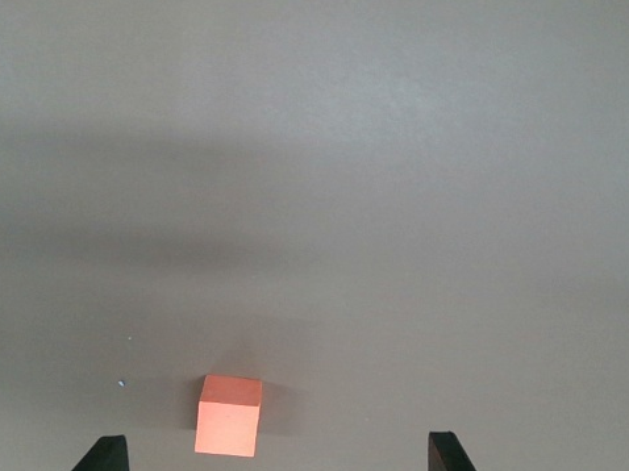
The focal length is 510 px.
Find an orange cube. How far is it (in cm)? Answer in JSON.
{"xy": [228, 417], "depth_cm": 51.9}
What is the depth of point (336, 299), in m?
0.555
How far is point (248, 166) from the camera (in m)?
0.513
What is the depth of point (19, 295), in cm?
53.3
